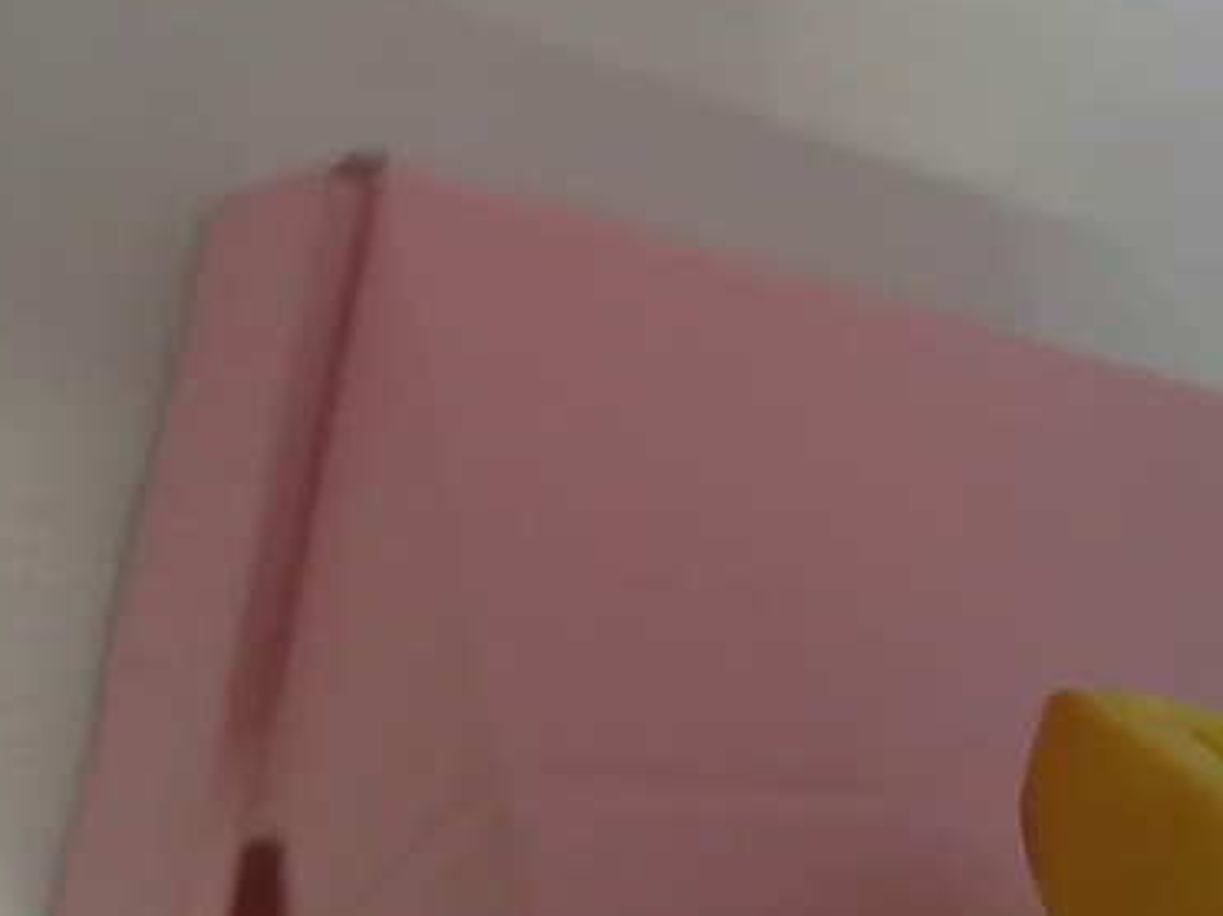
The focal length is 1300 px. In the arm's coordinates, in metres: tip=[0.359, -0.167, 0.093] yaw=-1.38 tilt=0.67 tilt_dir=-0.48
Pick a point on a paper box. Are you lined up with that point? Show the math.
Paper box: pixel (766, 574)
Going straight down, the gripper lands at: (266, 635)
Offset right in the picture ~ 0.043 m
Offset up in the picture ~ 0.007 m
Picture right, in the arm's axes = (cos(yaw), sin(yaw)) = (cos(-1.38), sin(-1.38)) = (0.190, -0.982)
Picture up, in the arm's axes = (-sin(yaw), cos(yaw)) = (0.982, 0.190)
Move = offset right * picture right + offset up * picture up = 0.043 * (0.190, -0.982) + 0.007 * (0.982, 0.190) = (0.015, -0.041) m
New position = tip + move = (0.359, -0.167) + (0.015, -0.041) = (0.374, -0.208) m
Distance to move = sqrt(0.015**2 + (-0.041)**2) = 0.044 m
Lined up (within 0.02 m)? 0.044 >= 0.02, so no
